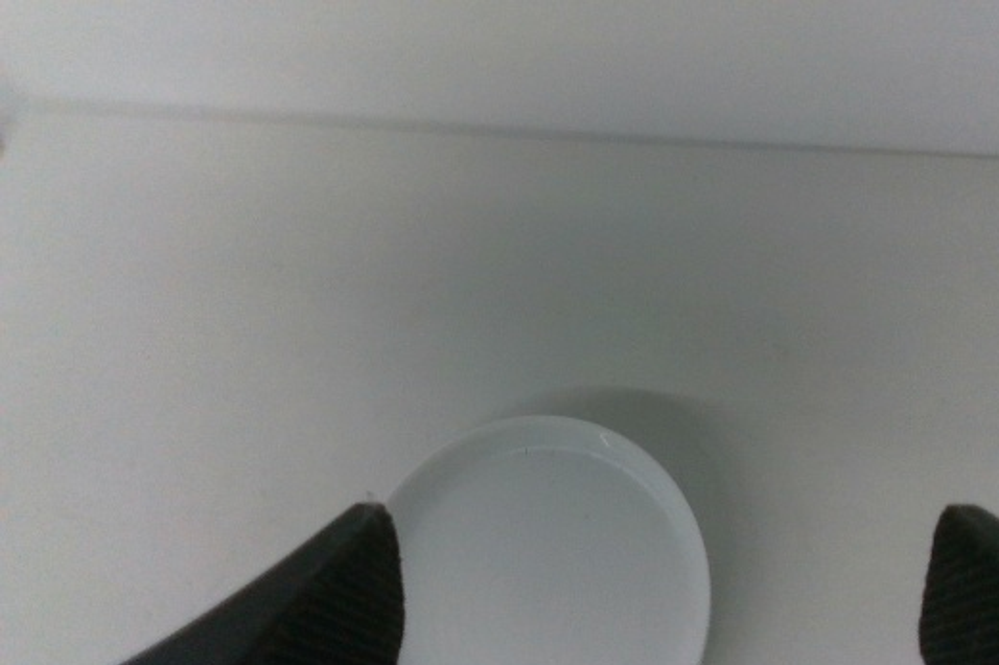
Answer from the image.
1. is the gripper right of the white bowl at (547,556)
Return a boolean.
True
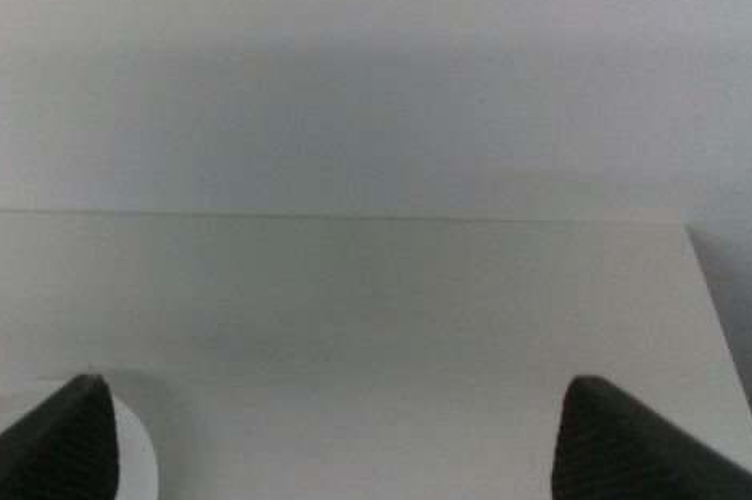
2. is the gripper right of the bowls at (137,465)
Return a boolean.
True
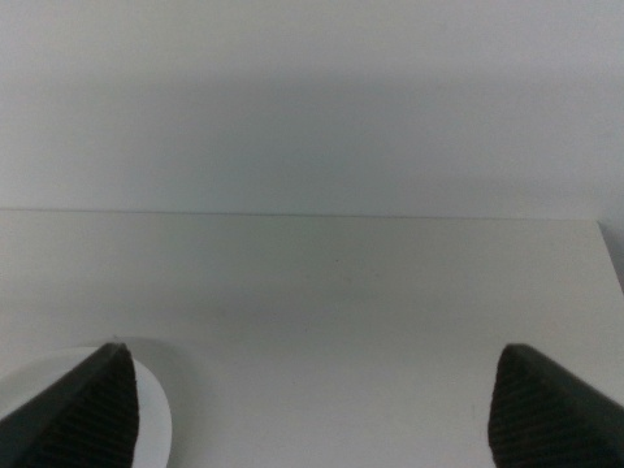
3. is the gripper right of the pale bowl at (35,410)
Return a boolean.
True
